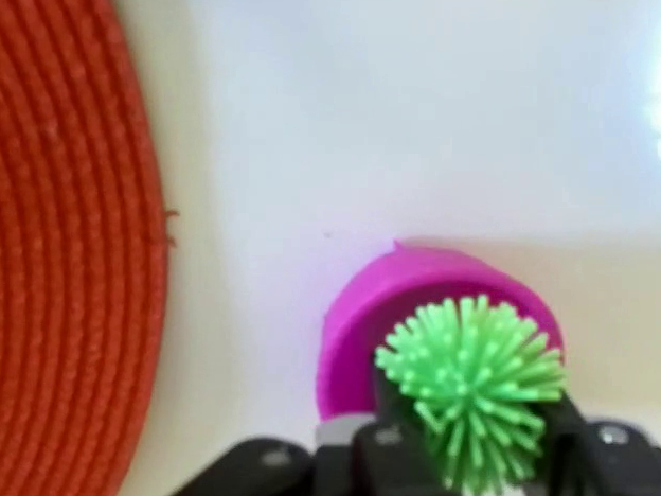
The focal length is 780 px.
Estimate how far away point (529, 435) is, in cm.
13.8
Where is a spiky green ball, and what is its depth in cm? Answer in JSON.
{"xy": [465, 358], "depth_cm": 14.2}
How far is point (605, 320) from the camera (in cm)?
22.5
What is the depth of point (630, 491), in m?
0.105
